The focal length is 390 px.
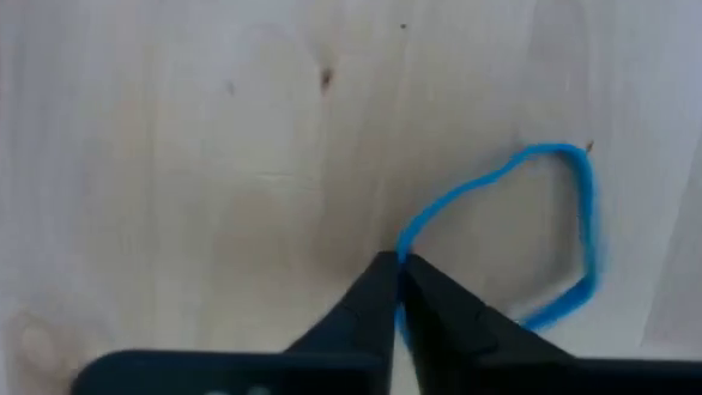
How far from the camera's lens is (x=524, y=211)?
0.10 meters

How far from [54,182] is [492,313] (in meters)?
0.11

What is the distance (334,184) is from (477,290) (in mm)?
48

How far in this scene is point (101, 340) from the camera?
11.1 cm

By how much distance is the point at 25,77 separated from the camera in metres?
0.10

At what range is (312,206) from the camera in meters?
0.10

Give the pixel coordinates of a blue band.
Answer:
(526, 230)

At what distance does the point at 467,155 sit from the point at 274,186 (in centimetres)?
4.9

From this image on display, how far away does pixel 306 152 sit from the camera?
0.10 m

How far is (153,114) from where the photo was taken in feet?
0.32

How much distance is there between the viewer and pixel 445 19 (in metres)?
0.09

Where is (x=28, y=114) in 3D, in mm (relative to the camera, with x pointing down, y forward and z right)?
(-21, 98, -82)

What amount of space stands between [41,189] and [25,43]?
3.6 centimetres

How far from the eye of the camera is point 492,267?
0.10m

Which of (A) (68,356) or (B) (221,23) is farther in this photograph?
(A) (68,356)

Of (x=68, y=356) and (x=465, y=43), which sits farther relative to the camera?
(x=68, y=356)

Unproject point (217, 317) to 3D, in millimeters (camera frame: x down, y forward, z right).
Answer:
(34, 108, -38)
